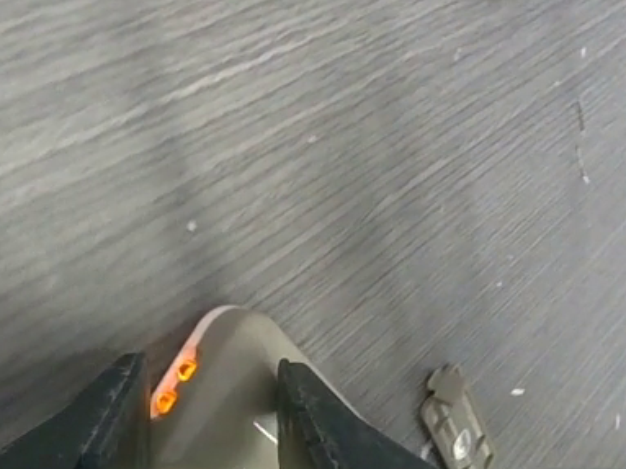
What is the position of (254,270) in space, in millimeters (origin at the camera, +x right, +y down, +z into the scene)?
(-15, 9, 173)

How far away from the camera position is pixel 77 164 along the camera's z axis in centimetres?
13.5

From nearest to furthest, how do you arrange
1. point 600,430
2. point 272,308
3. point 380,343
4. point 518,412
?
point 272,308 → point 380,343 → point 518,412 → point 600,430

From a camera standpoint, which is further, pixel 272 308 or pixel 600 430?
pixel 600 430

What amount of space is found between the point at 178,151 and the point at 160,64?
1.8 cm

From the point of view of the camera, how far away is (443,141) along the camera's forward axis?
0.231 metres

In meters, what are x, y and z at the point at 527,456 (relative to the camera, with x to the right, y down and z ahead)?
(0.089, 0.094, 0.303)

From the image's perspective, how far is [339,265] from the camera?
0.198m

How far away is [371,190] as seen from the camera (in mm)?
206

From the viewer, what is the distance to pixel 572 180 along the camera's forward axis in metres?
0.308

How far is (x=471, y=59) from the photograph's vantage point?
24.0cm

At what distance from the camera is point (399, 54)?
210mm

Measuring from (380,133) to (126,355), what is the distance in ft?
0.337

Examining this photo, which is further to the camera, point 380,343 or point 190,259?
point 380,343

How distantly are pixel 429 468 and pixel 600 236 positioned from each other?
274mm

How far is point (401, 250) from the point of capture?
0.220 m

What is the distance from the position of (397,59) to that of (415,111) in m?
0.017

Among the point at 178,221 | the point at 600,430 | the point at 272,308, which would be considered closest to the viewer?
the point at 178,221

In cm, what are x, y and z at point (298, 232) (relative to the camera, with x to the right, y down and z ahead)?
(-0.5, 0.0, 18.4)

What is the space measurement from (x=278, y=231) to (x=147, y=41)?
0.057 meters

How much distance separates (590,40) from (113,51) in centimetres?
22.8

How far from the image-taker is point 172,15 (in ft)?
0.490

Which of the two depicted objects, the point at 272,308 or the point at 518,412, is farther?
the point at 518,412
